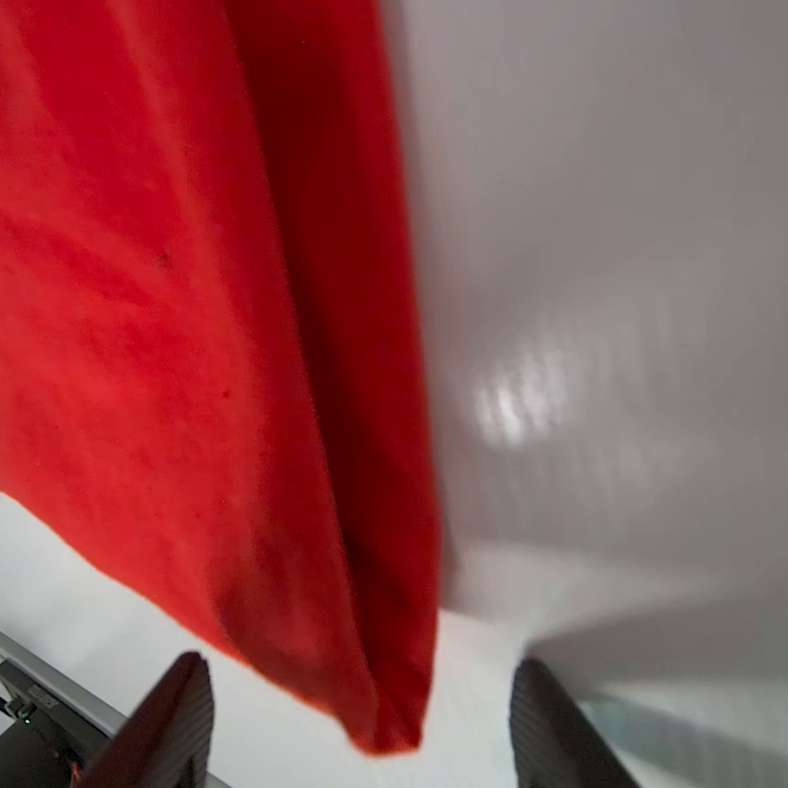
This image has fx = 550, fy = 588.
### In the gripper frame, how far must I translate up or down so I'm aligned with the red fabric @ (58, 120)? Reply in plain English.
Moving 85 millimetres up aligns it.

### Is the red fabric positioned to the left or right of the gripper in this frame? Reply in plain English.
Left!

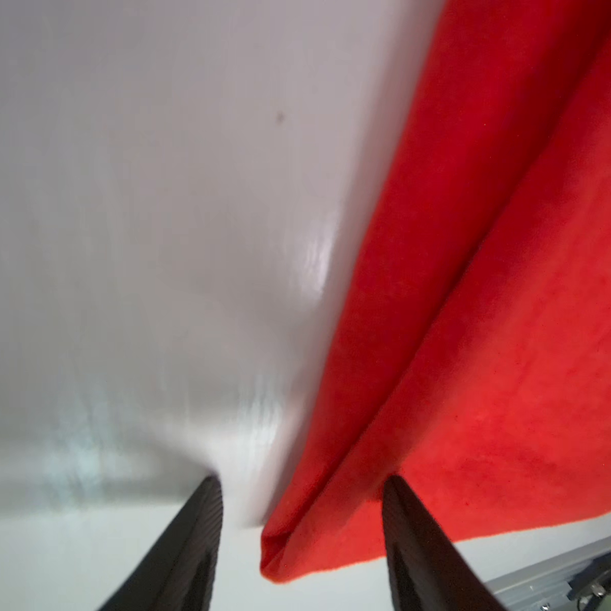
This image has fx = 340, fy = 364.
### In the gripper frame, how far must I translate up or down so I'm aligned with the cloth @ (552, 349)? Reply in plain English.
Moving 39 millimetres up aligns it.

### Is the cloth positioned to the left or right of the gripper in this frame? Reply in plain English.
Right!

